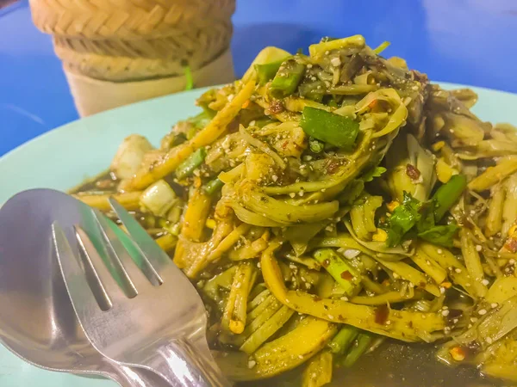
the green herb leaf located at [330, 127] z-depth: 29.4 centimeters.
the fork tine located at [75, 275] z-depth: 31.2 centimeters.
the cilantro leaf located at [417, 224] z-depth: 30.4 centimeters.
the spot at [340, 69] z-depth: 31.5 centimeters.
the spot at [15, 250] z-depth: 31.7 centimeters.
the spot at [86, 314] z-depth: 29.8 centimeters.
